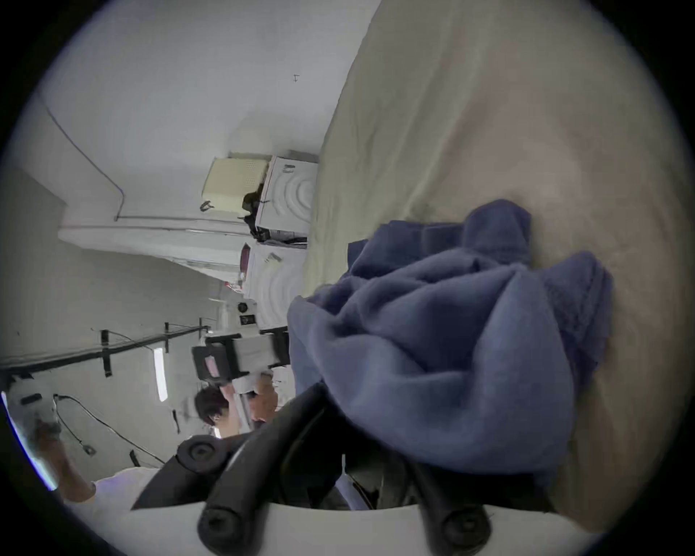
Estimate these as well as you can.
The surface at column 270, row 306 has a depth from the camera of 112.2 cm.
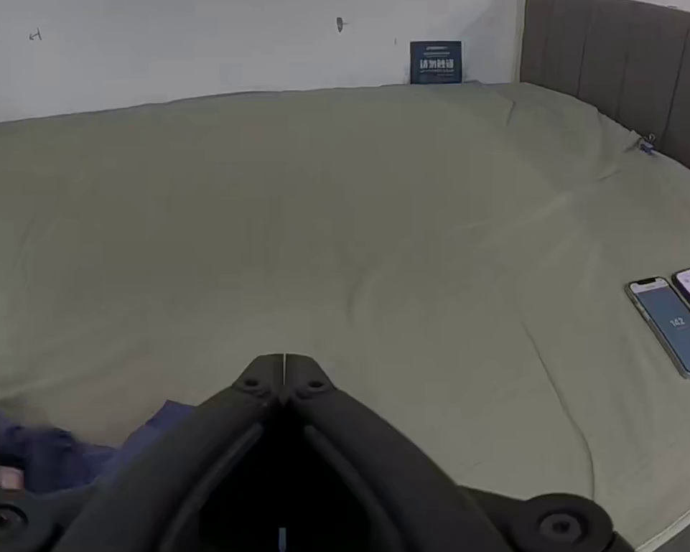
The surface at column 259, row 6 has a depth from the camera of 96.6 cm.
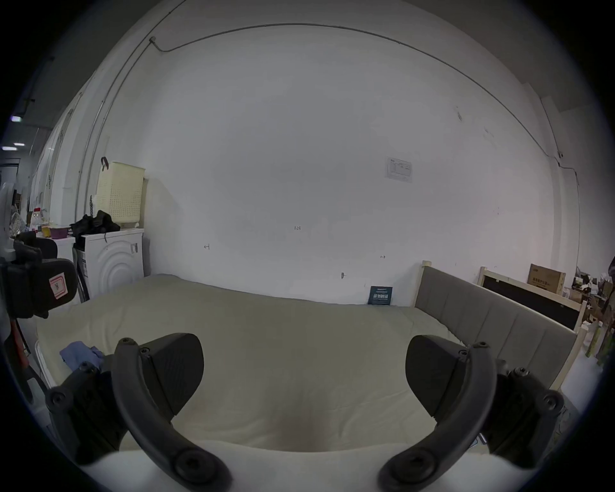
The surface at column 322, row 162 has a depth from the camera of 113.4 cm.
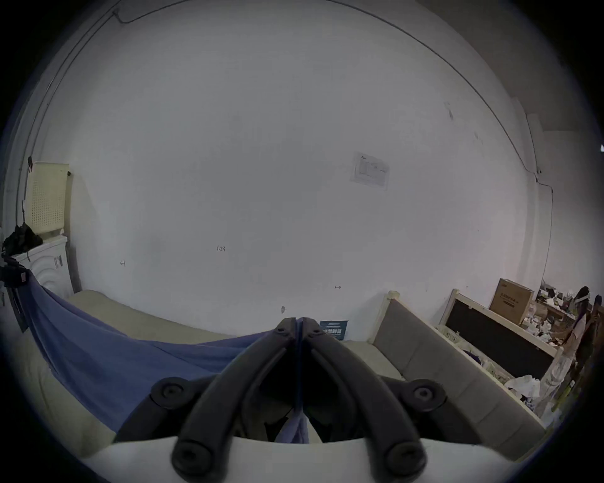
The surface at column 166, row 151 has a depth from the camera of 63.5 cm.
